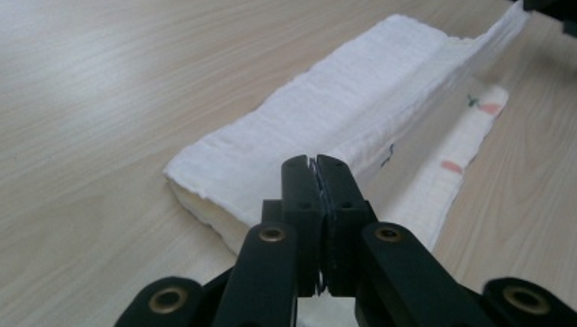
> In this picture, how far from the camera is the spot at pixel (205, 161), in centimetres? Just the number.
18.8
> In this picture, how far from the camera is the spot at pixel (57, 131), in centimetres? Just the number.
19.2
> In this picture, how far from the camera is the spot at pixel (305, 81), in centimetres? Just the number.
25.8
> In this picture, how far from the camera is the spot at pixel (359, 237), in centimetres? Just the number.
7.4
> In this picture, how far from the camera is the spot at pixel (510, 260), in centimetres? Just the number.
19.2
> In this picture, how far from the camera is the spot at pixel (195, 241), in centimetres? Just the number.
16.6
